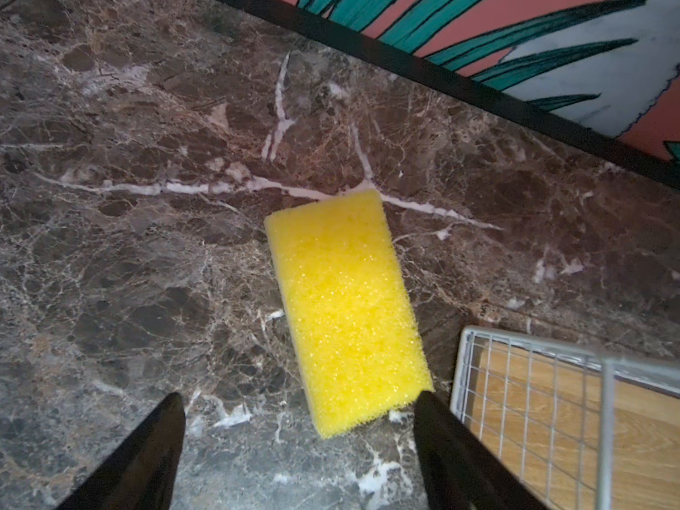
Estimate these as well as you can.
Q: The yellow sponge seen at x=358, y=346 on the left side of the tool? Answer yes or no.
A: No.
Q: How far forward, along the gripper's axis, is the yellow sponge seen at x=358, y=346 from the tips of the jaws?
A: 2.4 in.
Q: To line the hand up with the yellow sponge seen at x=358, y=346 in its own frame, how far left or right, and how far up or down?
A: Right 1.3 in; down 1.5 in.
